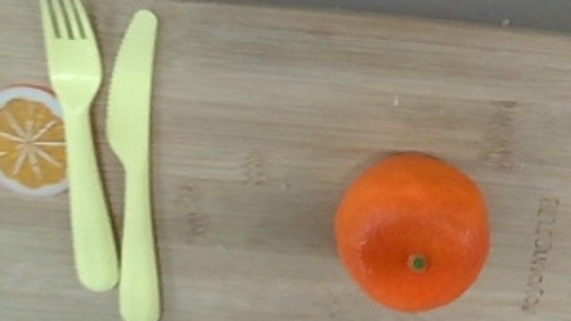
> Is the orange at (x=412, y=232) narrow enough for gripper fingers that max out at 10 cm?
Yes
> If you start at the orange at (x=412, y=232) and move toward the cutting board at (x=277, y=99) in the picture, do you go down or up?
up
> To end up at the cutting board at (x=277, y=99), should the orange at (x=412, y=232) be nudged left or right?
left
